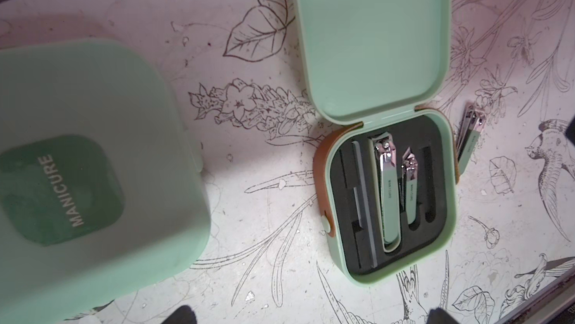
Operator: In the direction the gripper is pointing, how far off is the mint-green case at (81, 215)?
Robot: 1.3 inches
Operator: What advance is still needed to bring the fingertips level with the darker green matt label?
Robot: 1.4 inches
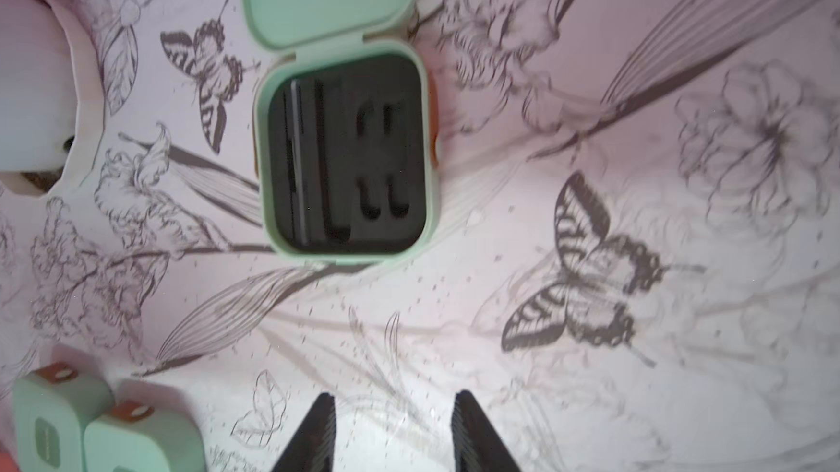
Operator: In the direction the gripper is pointing, how far off is the dull black insert?
Robot: 4.8 inches
